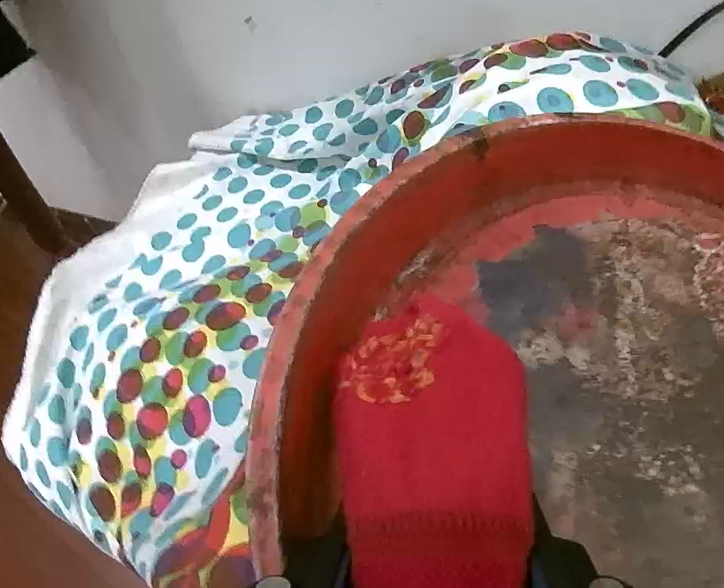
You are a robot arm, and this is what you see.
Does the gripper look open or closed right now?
It looks closed around a red knitted item, with its dark jaws on either side of it.
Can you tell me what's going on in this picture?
A gripper holds a red knitted item with an orange-yellow patch over a worn, round reddish container, with a colorful dotted cloth beside it and a pale wall behind.
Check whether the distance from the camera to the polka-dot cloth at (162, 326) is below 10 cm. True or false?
False
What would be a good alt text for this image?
Red knitted fabric held above a scuffed round tub next to a cloth covered in multicolored dots.
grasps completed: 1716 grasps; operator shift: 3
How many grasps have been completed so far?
1716 grasps
